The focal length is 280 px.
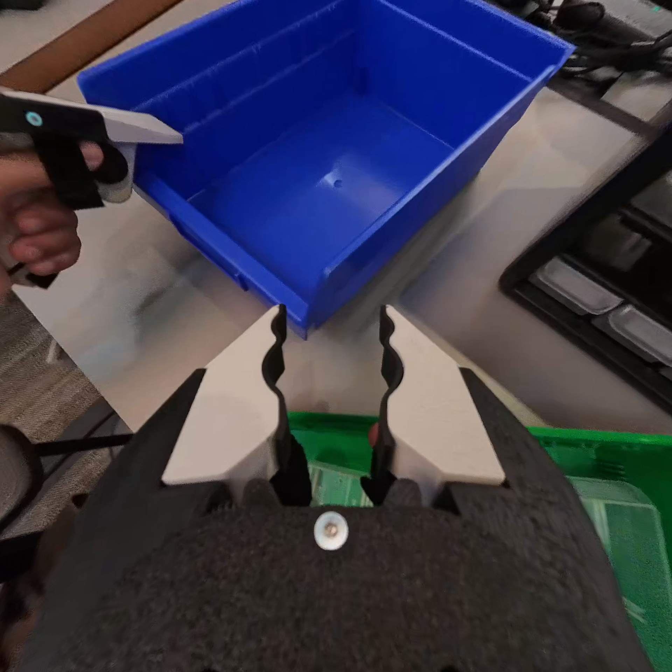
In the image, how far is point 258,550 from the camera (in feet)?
0.155

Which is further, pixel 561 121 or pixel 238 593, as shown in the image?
pixel 561 121

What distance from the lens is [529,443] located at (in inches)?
2.70

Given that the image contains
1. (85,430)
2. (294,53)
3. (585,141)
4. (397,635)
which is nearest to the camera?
(397,635)

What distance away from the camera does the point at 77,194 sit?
0.181 m

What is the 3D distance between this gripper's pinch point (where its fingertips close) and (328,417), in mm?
63

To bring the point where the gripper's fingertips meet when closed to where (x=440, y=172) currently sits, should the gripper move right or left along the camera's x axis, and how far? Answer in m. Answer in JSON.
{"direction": "right", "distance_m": 0.065}

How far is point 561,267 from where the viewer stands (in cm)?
21.1

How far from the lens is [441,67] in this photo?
270 mm

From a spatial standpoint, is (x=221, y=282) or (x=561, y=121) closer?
(x=221, y=282)

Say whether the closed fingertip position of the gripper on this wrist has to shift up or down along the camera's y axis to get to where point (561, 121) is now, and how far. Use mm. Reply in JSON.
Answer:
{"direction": "up", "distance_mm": 229}

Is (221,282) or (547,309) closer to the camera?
(547,309)

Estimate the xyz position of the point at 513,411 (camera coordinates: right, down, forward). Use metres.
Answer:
(0.152, 0.064, 0.241)

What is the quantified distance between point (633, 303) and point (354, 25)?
36.6 cm

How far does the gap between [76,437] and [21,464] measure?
0.916 m

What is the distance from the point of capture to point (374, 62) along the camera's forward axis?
0.308m

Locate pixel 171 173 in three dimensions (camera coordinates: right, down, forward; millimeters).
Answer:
(-145, -144, 249)

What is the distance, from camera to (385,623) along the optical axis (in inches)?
1.57

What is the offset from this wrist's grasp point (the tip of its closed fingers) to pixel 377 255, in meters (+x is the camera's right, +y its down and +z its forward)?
(0.031, -0.044, 0.054)

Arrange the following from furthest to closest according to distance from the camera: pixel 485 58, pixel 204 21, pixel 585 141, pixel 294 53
pixel 585 141 → pixel 294 53 → pixel 485 58 → pixel 204 21

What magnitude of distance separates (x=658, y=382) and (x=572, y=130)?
0.936ft

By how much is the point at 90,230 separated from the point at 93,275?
0.056 meters

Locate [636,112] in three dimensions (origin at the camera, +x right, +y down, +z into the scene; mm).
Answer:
(343, -255, 321)

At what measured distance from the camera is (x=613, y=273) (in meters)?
0.199

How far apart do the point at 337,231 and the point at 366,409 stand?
0.175 meters

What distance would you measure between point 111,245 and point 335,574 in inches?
14.62

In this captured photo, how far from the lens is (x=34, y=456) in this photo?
207 millimetres
